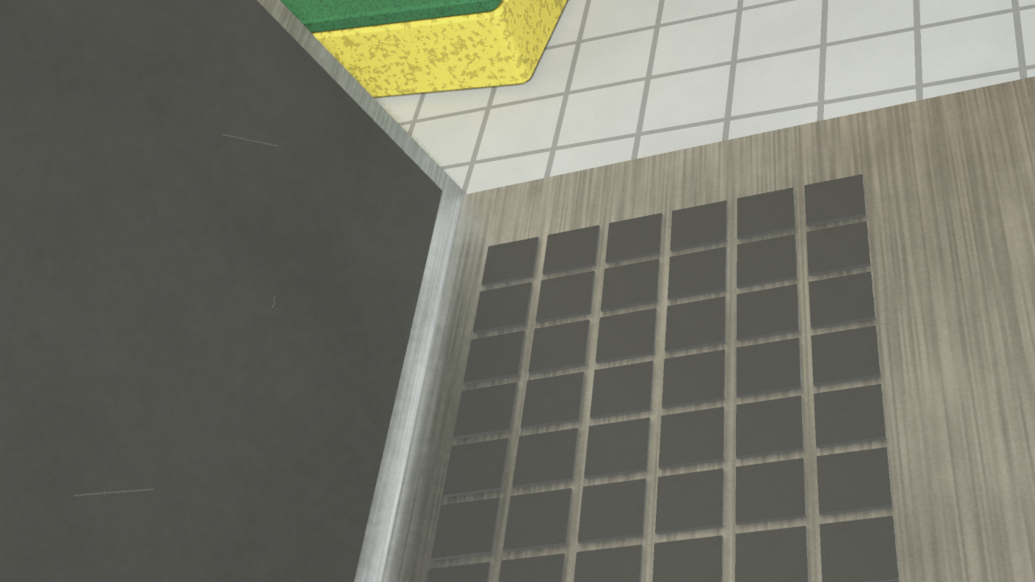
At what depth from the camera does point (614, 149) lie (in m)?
0.454

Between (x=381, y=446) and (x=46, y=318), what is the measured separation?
0.103 metres

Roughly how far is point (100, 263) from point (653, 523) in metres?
0.139

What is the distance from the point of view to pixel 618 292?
15.21 inches

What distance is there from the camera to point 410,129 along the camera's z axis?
1.654 feet

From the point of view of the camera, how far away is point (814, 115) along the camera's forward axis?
430mm

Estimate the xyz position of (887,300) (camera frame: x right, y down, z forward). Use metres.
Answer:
(0.093, 0.002, 0.351)

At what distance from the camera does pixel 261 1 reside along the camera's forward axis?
0.394 metres

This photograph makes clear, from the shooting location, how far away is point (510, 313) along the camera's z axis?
39.6 cm

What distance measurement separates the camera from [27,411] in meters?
0.277

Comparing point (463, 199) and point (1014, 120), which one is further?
point (463, 199)

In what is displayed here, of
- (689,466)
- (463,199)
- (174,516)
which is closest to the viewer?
(174,516)

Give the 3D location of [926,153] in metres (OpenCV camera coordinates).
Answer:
(0.112, -0.038, 0.383)

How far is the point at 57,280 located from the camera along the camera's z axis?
0.971 feet

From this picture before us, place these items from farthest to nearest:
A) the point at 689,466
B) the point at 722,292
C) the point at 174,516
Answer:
the point at 722,292 → the point at 689,466 → the point at 174,516

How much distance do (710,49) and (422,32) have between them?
10.1cm

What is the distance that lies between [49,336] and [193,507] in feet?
0.158

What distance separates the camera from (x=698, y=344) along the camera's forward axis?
1.187ft

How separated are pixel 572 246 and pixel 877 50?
121 mm

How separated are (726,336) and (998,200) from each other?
0.257 ft

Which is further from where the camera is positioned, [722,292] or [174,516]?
[722,292]

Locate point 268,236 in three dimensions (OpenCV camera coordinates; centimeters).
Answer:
(-6.4, -1.4, 35.8)
